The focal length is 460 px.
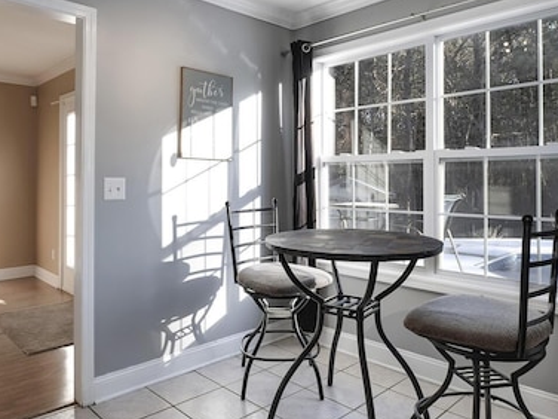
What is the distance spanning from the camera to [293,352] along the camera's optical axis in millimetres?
3307

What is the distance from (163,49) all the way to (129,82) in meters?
0.33

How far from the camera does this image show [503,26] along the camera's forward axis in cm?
260

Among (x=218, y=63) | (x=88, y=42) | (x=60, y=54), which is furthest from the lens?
(x=60, y=54)

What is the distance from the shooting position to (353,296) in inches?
124

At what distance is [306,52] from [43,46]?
2.58m

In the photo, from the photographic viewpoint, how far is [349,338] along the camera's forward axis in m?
3.37

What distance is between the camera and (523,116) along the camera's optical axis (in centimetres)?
256

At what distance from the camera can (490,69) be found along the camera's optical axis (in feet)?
8.75

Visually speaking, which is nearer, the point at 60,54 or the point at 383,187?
the point at 383,187

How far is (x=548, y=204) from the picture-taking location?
2.50 metres

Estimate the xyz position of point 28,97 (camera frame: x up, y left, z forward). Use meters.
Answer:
(1.39, 3.10, 5.40)

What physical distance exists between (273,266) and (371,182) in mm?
966

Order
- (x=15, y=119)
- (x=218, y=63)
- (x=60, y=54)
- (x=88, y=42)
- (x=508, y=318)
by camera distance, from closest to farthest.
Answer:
1. (x=508, y=318)
2. (x=88, y=42)
3. (x=218, y=63)
4. (x=60, y=54)
5. (x=15, y=119)

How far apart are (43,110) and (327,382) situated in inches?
181

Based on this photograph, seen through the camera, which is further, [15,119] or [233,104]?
[15,119]

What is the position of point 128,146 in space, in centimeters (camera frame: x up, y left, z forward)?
(37, 89, 262)

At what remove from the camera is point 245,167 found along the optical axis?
3338mm

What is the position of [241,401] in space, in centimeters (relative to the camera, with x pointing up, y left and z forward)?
(-104, 21, 258)

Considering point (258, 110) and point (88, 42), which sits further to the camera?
point (258, 110)

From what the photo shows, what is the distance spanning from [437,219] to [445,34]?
3.75 ft

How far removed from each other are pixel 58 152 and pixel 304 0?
132 inches

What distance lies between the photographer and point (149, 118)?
270 centimetres
